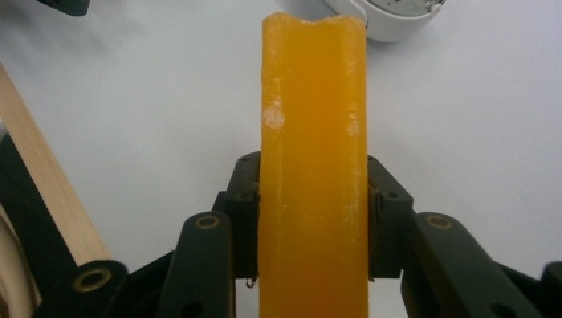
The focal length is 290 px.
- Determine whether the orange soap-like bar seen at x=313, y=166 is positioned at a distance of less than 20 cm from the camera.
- yes
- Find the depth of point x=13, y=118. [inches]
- about 9.6 in
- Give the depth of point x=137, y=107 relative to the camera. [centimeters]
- about 24.4 cm
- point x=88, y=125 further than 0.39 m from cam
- no
